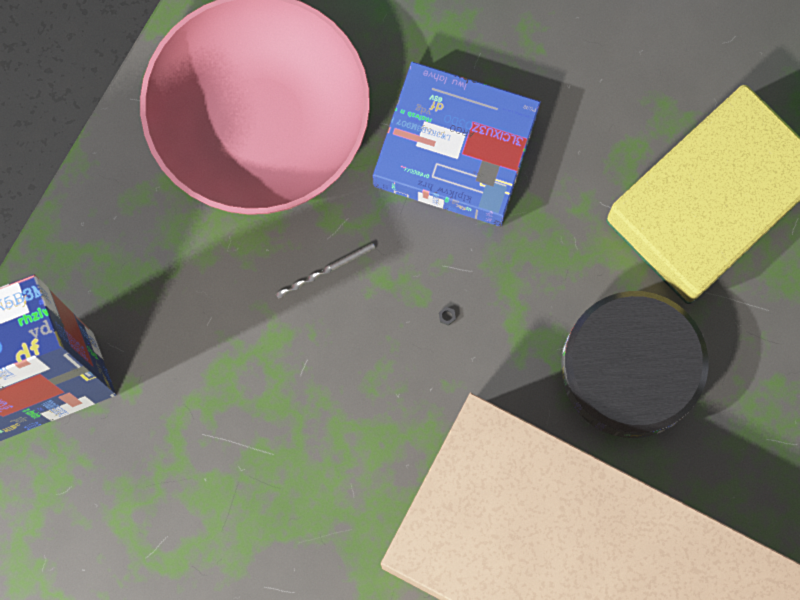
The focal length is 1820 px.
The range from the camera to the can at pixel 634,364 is 107.3 cm.
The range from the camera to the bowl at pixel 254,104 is 113.7 cm.
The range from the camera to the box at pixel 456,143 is 110.6 cm.
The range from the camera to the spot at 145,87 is 110.1 cm.
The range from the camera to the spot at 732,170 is 109.4 cm.
